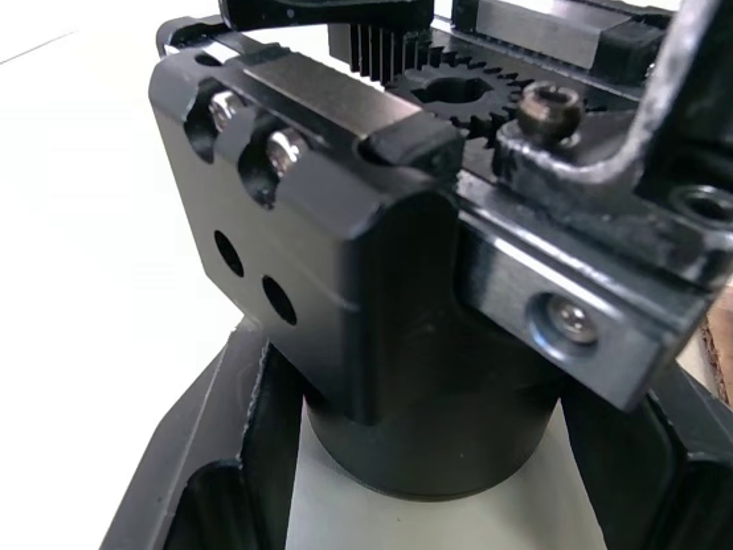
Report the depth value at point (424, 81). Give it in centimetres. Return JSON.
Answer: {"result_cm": 6.3}
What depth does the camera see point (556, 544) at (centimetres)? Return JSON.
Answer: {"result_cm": 8.2}
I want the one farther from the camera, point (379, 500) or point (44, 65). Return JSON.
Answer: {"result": "point (44, 65)"}
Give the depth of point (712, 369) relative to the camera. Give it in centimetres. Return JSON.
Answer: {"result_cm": 10.7}
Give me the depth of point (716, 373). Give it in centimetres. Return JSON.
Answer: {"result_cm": 10.5}
